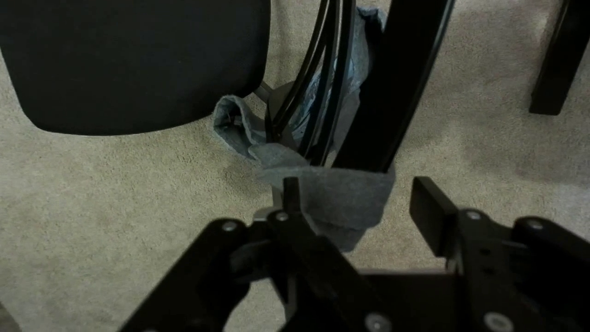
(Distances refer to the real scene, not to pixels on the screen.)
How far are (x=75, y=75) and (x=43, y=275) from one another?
1139mm

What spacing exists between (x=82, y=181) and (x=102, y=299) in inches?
20.09

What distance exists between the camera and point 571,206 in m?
1.074

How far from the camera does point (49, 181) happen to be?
1.177 metres

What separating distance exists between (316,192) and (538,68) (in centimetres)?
105.4

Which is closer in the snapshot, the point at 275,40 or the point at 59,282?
the point at 275,40

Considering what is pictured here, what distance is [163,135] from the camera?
1.095 m

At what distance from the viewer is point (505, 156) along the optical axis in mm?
1036

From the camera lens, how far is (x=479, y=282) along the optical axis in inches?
3.20

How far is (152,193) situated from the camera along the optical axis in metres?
1.171

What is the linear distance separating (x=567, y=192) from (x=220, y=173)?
110.6 cm

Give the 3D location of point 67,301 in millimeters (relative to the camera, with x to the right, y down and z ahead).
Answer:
(-923, 541, 1354)

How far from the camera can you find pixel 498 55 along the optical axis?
934 mm

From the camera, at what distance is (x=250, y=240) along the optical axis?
0.390ft

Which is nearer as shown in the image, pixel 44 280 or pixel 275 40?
pixel 275 40

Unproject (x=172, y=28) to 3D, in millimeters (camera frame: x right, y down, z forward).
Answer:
(-189, -208, 509)

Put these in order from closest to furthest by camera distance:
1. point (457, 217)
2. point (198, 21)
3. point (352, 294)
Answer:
point (352, 294), point (457, 217), point (198, 21)

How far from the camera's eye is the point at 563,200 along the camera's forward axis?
1071 millimetres

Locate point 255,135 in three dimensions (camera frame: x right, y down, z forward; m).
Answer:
(-0.052, -0.039, 0.417)

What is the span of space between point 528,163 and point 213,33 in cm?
100.4

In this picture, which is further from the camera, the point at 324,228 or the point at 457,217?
the point at 324,228

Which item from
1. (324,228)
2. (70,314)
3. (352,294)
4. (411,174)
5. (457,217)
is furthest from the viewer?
(70,314)

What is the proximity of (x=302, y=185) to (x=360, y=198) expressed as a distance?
32 millimetres
